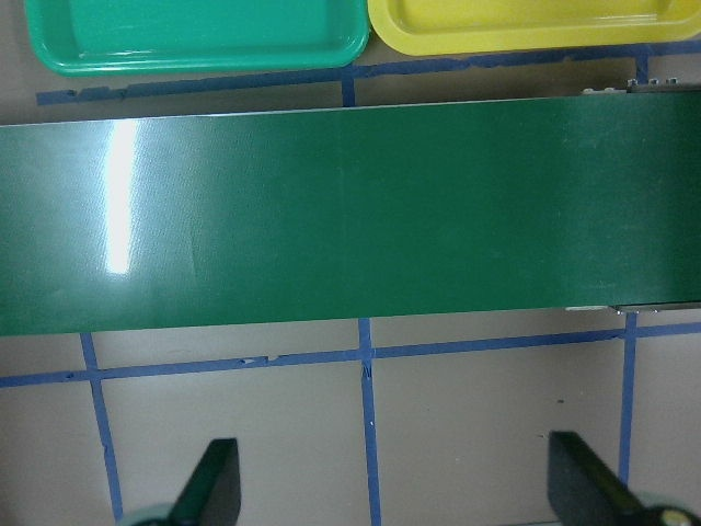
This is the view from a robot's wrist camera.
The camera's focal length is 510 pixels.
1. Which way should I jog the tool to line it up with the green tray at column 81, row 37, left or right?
Left.
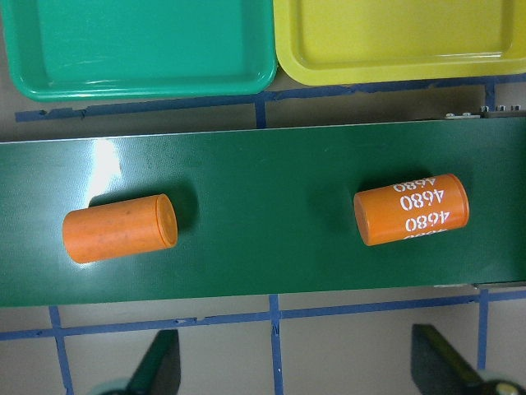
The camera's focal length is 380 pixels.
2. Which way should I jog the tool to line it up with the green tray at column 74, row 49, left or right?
Left.
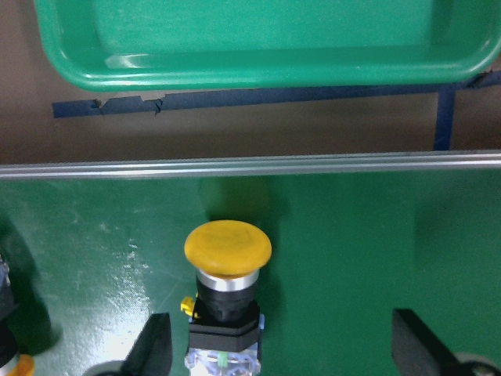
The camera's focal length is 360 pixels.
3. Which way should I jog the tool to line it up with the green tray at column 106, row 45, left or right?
Left.
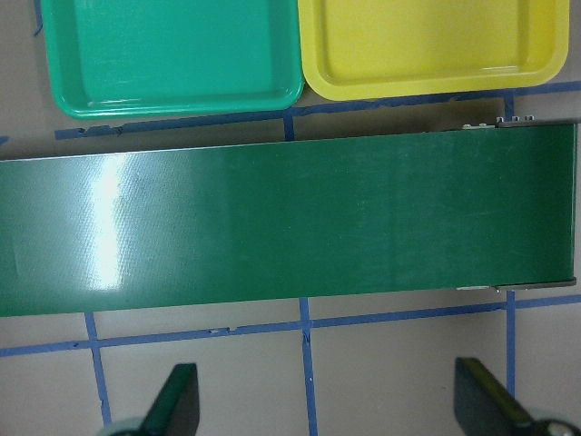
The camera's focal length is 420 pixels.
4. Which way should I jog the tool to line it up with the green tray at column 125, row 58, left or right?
Left.
